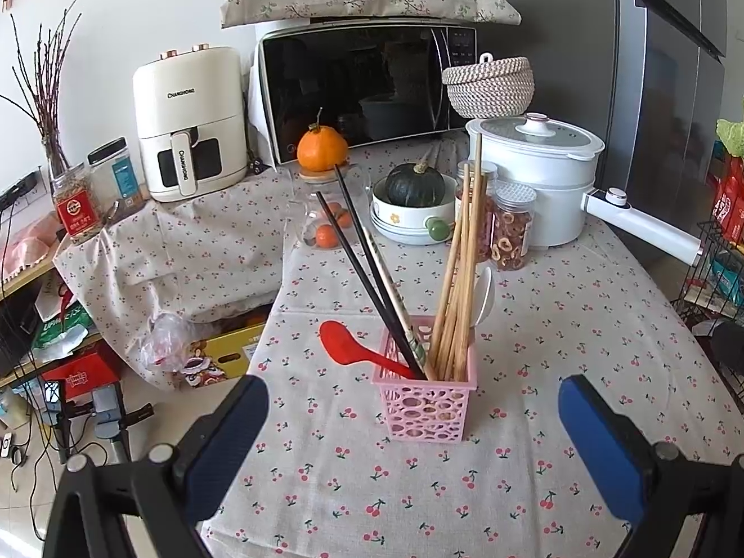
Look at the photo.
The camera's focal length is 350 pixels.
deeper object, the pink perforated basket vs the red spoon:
The pink perforated basket
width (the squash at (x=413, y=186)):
9.9 cm
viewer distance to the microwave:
57.4 cm
